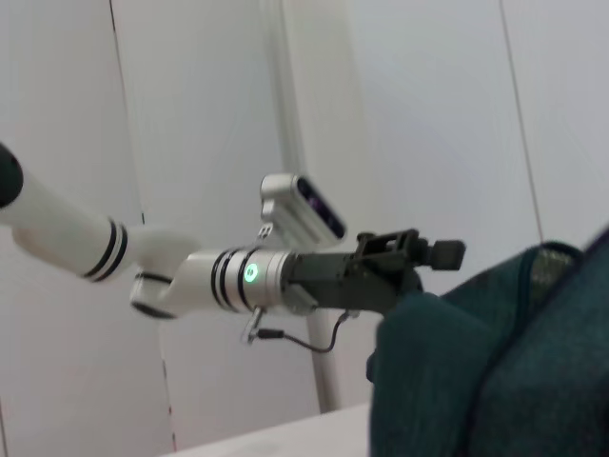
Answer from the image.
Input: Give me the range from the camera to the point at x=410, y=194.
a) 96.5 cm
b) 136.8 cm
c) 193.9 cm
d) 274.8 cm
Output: a)
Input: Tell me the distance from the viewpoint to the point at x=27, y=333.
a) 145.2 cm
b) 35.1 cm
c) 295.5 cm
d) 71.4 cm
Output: a)
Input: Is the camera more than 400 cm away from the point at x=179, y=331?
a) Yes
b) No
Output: b)
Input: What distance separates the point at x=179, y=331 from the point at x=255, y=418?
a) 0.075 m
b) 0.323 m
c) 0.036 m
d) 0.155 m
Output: b)
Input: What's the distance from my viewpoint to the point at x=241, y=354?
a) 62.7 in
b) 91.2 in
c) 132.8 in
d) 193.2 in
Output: a)
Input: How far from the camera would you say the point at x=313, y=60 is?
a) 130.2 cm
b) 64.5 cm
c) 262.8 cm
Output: a)
